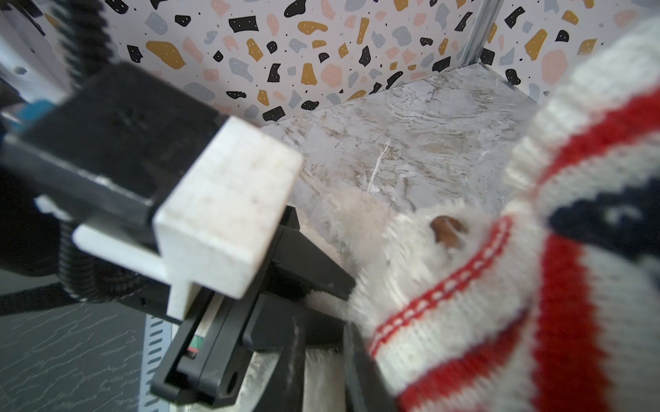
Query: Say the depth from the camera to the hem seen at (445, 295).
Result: 58 mm.
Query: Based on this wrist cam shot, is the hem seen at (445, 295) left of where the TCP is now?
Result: No.
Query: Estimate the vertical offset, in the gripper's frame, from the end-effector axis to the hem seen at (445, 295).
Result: Up: 42 mm.
